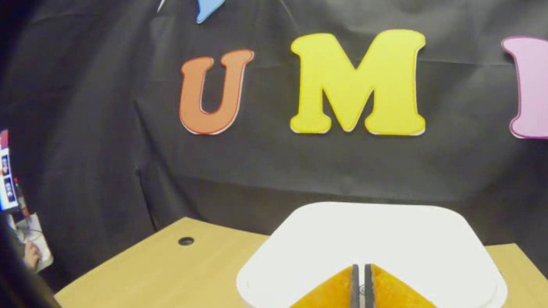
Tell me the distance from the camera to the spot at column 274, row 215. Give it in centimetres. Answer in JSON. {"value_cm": 72.6}
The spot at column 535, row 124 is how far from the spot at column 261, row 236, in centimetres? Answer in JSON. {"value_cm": 83.2}
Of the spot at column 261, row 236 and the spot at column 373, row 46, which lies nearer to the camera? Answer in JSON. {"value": "spot at column 373, row 46"}
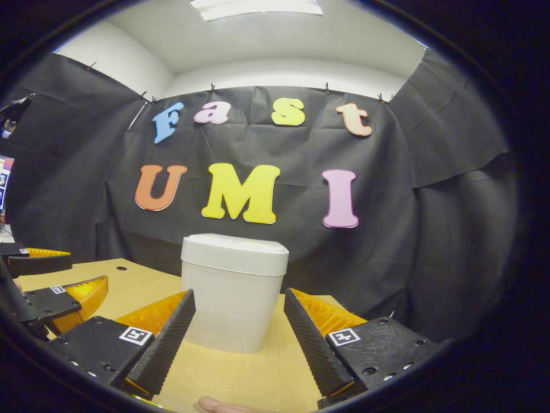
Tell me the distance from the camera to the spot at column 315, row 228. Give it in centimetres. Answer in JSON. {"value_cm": 77.6}
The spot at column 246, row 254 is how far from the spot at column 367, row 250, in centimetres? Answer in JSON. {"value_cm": 67.7}
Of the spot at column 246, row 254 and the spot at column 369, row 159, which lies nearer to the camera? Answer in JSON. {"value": "spot at column 246, row 254"}
